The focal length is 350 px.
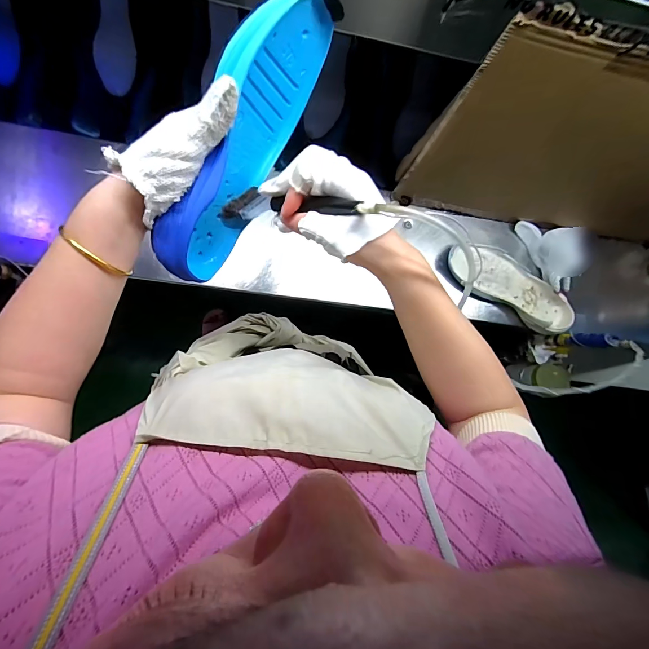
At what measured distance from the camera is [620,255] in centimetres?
82.0

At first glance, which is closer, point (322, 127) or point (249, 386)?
point (249, 386)

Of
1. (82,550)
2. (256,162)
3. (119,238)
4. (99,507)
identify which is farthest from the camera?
(256,162)

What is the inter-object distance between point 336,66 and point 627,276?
0.815 metres

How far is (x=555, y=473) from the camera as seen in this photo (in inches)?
10.77

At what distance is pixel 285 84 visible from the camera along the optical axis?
0.321 meters

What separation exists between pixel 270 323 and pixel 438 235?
43.3 cm

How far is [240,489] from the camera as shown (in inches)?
8.44

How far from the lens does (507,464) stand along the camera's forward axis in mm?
272

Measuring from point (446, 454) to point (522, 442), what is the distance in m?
0.087

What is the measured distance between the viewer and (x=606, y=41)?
13.17 inches

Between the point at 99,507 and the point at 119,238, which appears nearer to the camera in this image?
the point at 99,507

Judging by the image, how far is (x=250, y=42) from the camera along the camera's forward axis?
0.856ft

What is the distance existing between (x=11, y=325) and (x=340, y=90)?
69.8cm

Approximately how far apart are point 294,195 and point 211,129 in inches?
3.08

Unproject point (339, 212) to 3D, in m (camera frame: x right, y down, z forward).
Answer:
(0.012, -0.094, 0.294)

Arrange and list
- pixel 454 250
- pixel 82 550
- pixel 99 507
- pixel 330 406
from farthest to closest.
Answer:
pixel 454 250 → pixel 330 406 → pixel 99 507 → pixel 82 550

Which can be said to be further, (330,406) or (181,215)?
(181,215)

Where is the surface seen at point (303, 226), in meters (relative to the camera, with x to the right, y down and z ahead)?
(-0.018, -0.082, 0.293)

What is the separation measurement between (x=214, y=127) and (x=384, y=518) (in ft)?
0.992

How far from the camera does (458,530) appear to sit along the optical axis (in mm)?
206

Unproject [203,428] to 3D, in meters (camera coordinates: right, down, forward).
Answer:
(-0.084, 0.072, 0.243)

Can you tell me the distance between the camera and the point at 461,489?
0.228 meters
